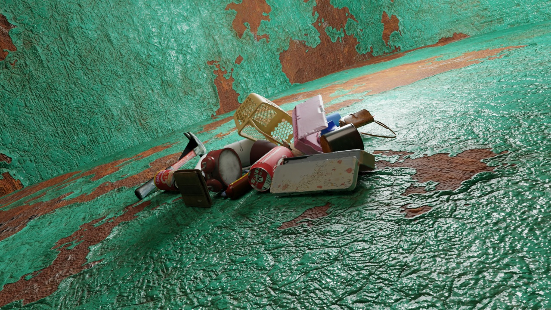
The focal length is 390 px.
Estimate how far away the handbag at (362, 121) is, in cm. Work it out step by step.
Opposite edges: (340, 118), (395, 137)
True size ≈ 16.2 cm
Size in the image = √((395 - 340)² + (137 - 118)²) = 58 px
Distance = focal length × true size / size in the image = 390 × 16.2 / 58 = 108.9 cm
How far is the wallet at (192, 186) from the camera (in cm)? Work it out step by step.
Opposite edges: (186, 169), (198, 207)
True size ≈ 10.1 cm
Size in the image = √((198 - 186)² + (207 - 169)²) = 40 px
Distance = focal length × true size / size in the image = 390 × 10.1 / 40 = 98.5 cm
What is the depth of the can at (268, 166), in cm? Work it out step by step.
Opposite edges: (283, 146), (252, 188)
True size ≈ 12.9 cm
Size in the image = √((283 - 252)² + (188 - 146)²) = 52 px
Distance = focal length × true size / size in the image = 390 × 12.9 / 52 = 96.8 cm
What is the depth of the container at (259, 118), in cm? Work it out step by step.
Opposite edges: (234, 118), (291, 118)
True size ≈ 17.4 cm
Size in the image = 291 - 234 = 57 px
Distance = focal length × true size / size in the image = 390 × 17.4 / 57 = 119.1 cm
